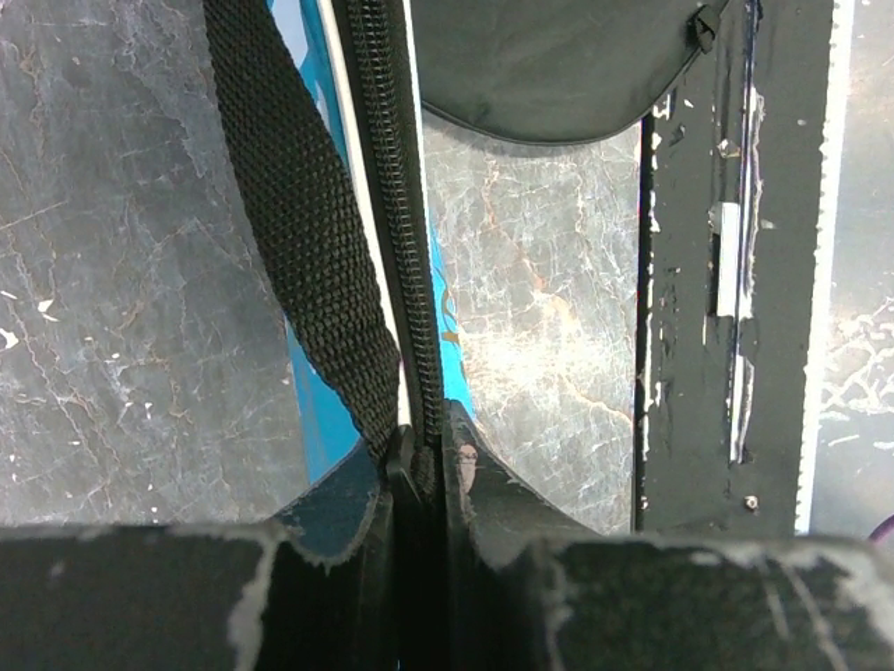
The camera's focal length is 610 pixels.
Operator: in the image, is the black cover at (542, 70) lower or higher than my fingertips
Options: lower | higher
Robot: higher
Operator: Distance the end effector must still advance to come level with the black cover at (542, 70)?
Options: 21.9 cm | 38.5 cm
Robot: 21.9 cm
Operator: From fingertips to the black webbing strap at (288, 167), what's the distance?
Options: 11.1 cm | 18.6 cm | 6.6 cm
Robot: 6.6 cm
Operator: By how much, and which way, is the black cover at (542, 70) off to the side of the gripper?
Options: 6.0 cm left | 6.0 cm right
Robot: 6.0 cm right
